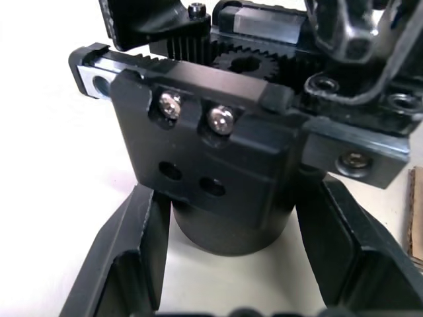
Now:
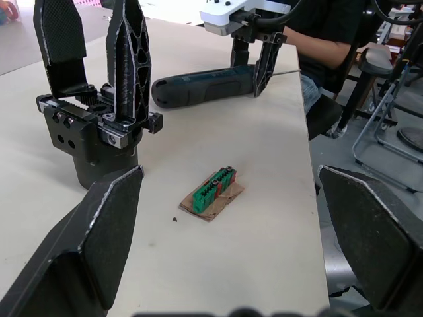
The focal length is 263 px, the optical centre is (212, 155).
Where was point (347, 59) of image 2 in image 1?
out of view
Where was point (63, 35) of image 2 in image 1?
out of view
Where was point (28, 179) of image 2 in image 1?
[80, 247]
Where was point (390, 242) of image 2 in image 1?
on the gripper
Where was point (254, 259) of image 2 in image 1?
out of view
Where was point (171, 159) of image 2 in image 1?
hidden
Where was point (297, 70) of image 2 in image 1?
out of view
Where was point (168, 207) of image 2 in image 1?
hidden
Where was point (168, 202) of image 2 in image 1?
hidden
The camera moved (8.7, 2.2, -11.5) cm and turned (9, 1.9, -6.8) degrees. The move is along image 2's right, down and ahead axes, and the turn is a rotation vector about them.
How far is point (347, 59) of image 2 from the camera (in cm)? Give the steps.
Match in image 1: out of view, so can't triangulate
Depth by eye ≈ 96.0 cm
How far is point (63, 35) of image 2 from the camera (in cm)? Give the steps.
Match in image 1: out of view, so can't triangulate
Depth by eye ≈ 16.3 cm
